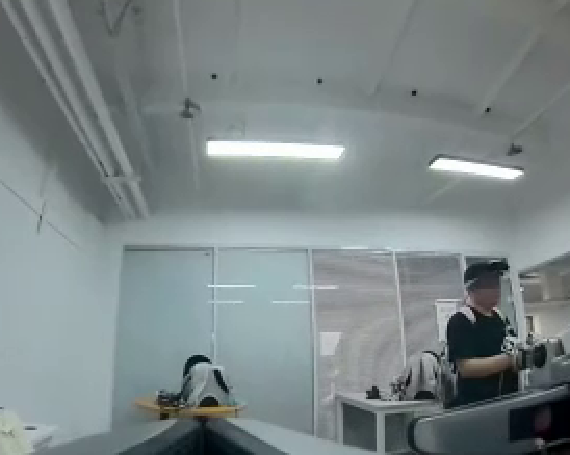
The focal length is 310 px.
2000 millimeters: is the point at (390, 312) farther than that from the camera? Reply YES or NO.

YES.

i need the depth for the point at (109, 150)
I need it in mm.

Depth: 2327 millimeters.

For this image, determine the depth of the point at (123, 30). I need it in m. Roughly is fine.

2.30 meters from the camera.

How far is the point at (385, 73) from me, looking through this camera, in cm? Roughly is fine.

About 319 centimeters from the camera.

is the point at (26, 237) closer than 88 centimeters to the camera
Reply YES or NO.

NO.

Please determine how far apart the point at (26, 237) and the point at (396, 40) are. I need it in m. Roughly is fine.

I get 3.54 meters.

